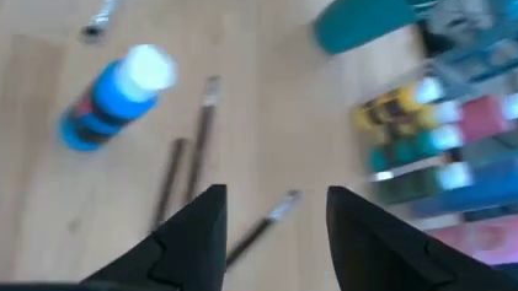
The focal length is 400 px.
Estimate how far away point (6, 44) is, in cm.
26.7
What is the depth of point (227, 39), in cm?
41.2
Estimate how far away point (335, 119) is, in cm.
49.3
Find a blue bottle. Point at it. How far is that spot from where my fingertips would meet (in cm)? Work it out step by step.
Where the fingertips would meet: pixel (283, 203), depth: about 10.9 cm
Blue bottle: pixel (118, 98), depth: about 22.1 cm
Ahead = object depth - fingertip depth = 22.1 - 10.9 = 11.2 cm
Right of the fingertips: about -8.0 cm
Down from the fingertips: about -3.9 cm
Straight-line distance = sqrt(ahead^2 + right^2 + down^2) = sqrt(11.2^2 + (-8.0)^2 + (-3.9)^2) = 14.3 cm
